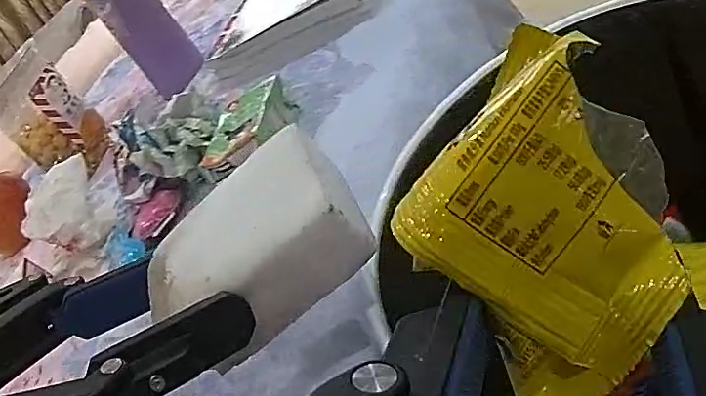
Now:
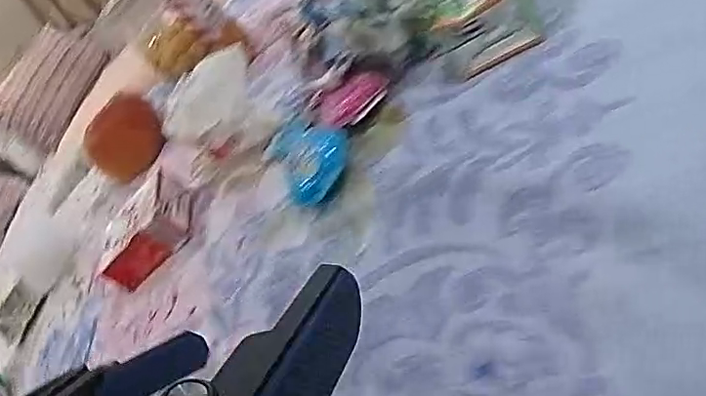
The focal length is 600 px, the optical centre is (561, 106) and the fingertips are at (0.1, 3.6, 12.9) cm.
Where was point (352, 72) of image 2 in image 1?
[156, 189]
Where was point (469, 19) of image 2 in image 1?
[226, 158]
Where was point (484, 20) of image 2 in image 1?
[236, 159]
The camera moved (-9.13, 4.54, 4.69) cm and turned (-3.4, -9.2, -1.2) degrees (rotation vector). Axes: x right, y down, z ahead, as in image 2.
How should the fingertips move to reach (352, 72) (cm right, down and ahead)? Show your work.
Match in image 1: (156, 189)
Lens distortion: too large to triangulate
Depth by eye: about 31.8 cm
Right of the camera: about -11.6 cm
Down from the camera: about -1.9 cm
Offset = (right, down, depth) - fingertips = (-11.6, -1.9, 31.8) - (0.1, 3.6, 12.9) = (-11.7, -5.5, 18.9) cm
Would the fingertips close on that exact spot? no
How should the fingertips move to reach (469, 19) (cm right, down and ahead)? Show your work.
Match in image 1: (226, 158)
Lens distortion: too large to triangulate
Depth by eye: about 26.2 cm
Right of the camera = (x - centre x) * depth / focal length = (469 - 561) * 26.2 / 600 = -4.0 cm
Down from the camera = (y - centre y) * depth / focal length = (19 - 106) * 26.2 / 600 = -3.8 cm
Offset = (right, down, depth) - fingertips = (-4.0, -3.8, 26.2) - (0.1, 3.6, 12.9) = (-4.1, -7.4, 13.3) cm
Would the fingertips close on that exact spot? no
